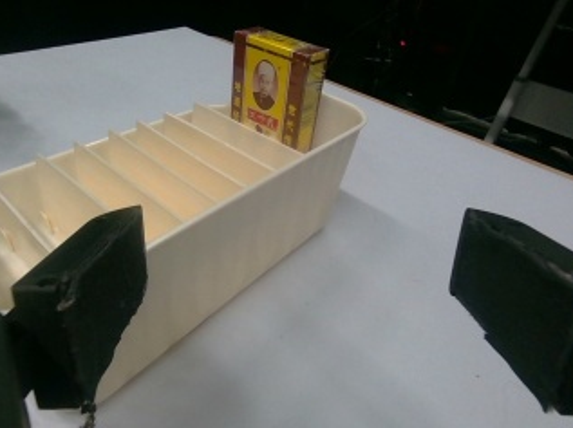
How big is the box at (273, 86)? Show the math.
True span ≈ 6.3 cm
Edge pixels: (264, 133), (283, 37)
Apparent span = sqrt((283 - 264)^2 + (133 - 37)^2) = 98 px
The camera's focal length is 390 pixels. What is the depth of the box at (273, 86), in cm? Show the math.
Distance from the camera = focal length * true span / apparent span = 390 * 6.3 / 98 = 25.1 cm
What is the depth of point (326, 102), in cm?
27.1
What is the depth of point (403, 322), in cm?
24.2
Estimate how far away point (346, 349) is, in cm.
22.3
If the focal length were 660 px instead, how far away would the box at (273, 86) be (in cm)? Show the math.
Distance from the camera = focal length * true span / apparent span = 660 * 6.3 / 98 = 42.4 cm
